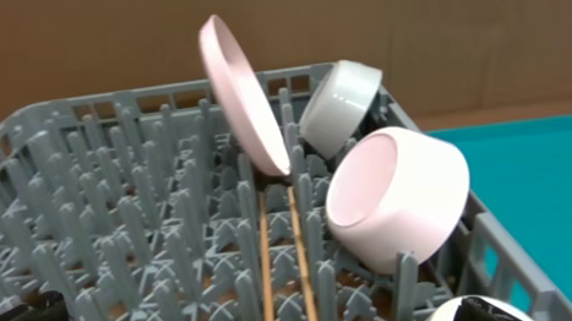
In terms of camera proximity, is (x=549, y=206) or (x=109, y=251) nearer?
(x=109, y=251)

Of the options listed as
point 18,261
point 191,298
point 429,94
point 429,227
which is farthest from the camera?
point 429,94

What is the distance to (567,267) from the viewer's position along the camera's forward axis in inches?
13.53

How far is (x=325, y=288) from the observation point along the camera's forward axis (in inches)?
10.14

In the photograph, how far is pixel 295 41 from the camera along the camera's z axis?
56.7 centimetres

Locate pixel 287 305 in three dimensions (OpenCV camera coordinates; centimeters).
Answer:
(0.1, 11.1, 30.2)

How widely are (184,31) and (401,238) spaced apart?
42.6 centimetres

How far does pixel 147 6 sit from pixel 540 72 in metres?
0.574

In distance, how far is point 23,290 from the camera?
14.10 inches

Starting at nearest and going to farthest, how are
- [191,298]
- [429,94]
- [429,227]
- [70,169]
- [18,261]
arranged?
[429,227] → [191,298] → [18,261] → [70,169] → [429,94]

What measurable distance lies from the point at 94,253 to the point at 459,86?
0.546 metres

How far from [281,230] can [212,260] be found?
7.3 centimetres

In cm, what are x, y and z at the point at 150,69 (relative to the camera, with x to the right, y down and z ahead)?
(-20.2, -13.5, 58.4)

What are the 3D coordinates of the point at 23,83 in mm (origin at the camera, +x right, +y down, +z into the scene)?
(-405, -119, 592)

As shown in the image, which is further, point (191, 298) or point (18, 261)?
point (18, 261)

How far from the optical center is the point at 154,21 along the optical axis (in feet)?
1.796

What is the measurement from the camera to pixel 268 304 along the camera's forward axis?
0.314 m

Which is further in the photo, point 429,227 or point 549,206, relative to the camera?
point 549,206

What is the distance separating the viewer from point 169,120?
1.809 ft

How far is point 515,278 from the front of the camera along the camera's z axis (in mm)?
232

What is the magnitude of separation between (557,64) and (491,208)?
324mm

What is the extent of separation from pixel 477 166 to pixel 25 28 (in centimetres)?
63.3

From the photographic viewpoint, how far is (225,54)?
46.6 cm
